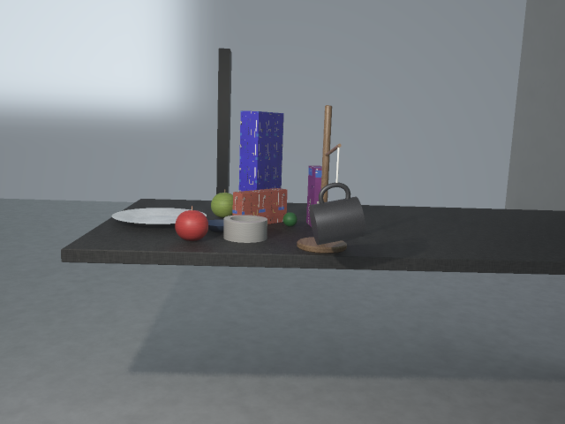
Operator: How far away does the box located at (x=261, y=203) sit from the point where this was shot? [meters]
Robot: 1.47
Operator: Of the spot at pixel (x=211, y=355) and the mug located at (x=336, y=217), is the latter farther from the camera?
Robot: No
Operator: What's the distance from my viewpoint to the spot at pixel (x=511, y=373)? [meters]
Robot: 2.07
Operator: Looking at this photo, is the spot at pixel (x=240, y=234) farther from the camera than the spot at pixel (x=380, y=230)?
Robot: No
